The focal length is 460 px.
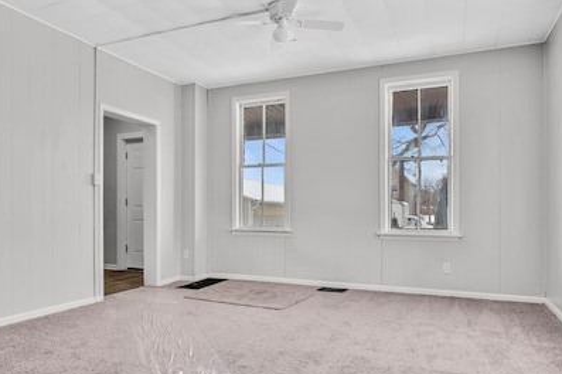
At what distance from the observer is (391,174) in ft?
18.0

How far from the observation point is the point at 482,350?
3.12 meters

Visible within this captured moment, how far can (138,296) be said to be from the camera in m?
4.87

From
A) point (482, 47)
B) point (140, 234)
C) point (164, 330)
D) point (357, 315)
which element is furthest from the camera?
point (140, 234)

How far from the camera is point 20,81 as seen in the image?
151 inches

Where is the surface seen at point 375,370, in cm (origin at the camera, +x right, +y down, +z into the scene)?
(56, 109, 268)

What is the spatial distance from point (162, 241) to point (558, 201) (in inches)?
168

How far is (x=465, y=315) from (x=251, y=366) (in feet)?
7.74

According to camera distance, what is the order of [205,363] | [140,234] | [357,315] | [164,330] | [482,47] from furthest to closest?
[140,234]
[482,47]
[357,315]
[164,330]
[205,363]

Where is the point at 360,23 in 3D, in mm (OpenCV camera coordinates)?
(699, -1453, 4368)

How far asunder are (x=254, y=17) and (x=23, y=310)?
3.23 meters

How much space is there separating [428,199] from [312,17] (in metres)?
2.42

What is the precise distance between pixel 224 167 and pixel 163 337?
326cm

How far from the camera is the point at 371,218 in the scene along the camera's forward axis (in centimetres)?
547

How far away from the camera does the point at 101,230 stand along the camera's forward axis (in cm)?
468

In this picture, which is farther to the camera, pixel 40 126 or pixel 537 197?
pixel 537 197

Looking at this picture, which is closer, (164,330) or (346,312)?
(164,330)

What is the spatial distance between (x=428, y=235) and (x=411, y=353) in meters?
2.37

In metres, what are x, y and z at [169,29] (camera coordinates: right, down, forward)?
(-1.06, -1.46, 4.41)

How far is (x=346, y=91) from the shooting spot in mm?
5684

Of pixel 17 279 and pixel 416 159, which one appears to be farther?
pixel 416 159

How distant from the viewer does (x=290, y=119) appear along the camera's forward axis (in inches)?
234

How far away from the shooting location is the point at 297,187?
587 cm
